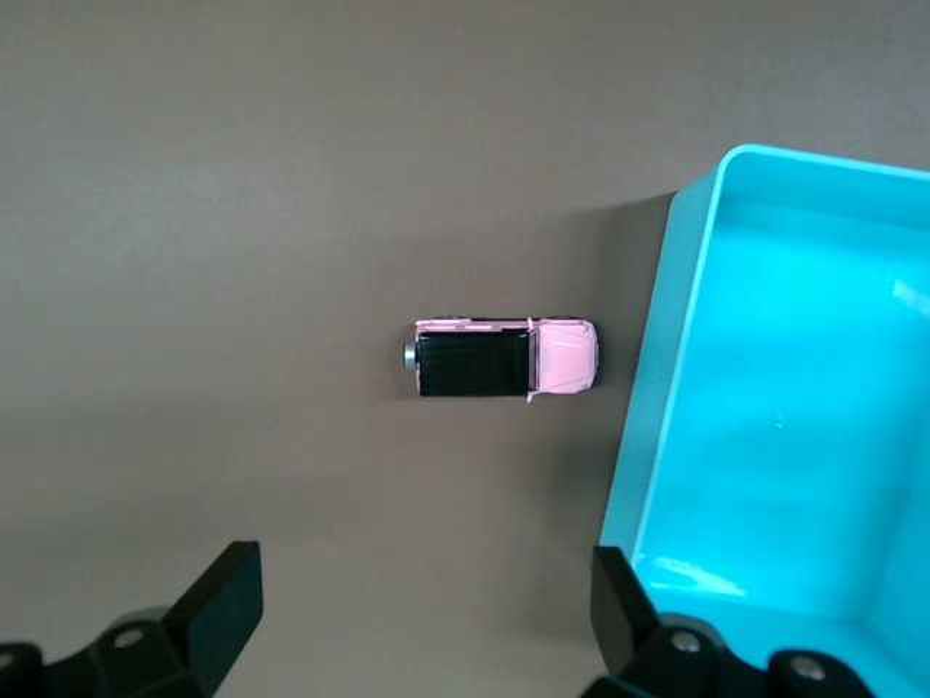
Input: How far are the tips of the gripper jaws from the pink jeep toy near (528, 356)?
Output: roughly 21.5 centimetres
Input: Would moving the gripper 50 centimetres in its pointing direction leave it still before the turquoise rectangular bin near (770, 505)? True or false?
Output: false
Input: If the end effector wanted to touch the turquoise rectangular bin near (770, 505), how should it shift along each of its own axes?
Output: 24.0 centimetres to the right, 8.5 centimetres down and 24.5 centimetres forward
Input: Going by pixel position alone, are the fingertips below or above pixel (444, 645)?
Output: above
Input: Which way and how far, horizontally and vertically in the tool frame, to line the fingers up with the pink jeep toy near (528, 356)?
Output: 5.1 centimetres to the right and 3.2 centimetres up
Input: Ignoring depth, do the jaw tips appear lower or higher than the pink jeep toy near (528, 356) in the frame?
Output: lower
